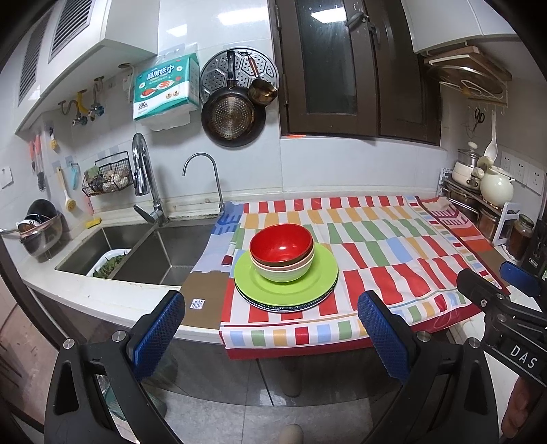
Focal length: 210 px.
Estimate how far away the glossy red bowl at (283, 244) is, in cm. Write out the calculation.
Physical span ≈ 12.4 cm
Edge pixels: (249, 251), (312, 239)
Span in the image = √((312 - 249)² + (251 - 239)²) = 64 px
Depth = focal length · physical span / span in the image = 210 · 12.4 / 64 = 40.7 cm
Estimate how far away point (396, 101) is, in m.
0.638
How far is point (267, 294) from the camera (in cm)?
38.5
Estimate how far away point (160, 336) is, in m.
0.076
